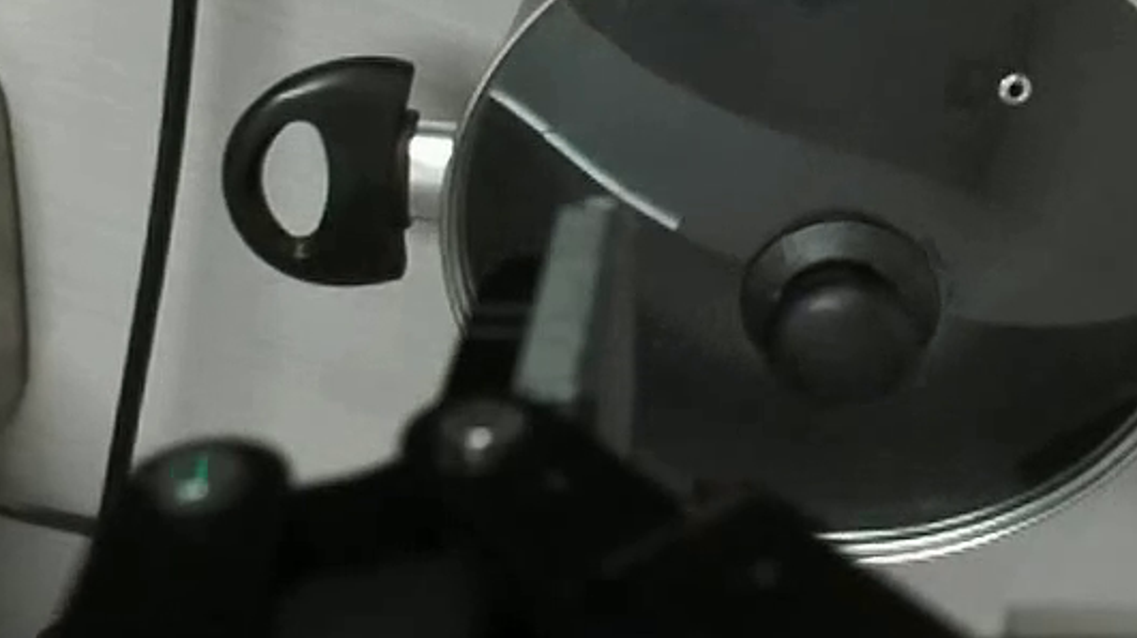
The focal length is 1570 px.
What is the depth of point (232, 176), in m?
0.485
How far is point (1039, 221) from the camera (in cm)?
47.3
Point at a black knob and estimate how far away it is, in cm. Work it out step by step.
Position in the image: (836, 279)
Endpoints: (746, 310), (936, 310)
Span in the image = 936 - 746 = 190 px
Physical span ≈ 5.6 cm
Distance from the camera = focal length * physical span / span in the image = 1570 * 5.6 / 190 = 46.3 cm
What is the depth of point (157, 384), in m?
0.663
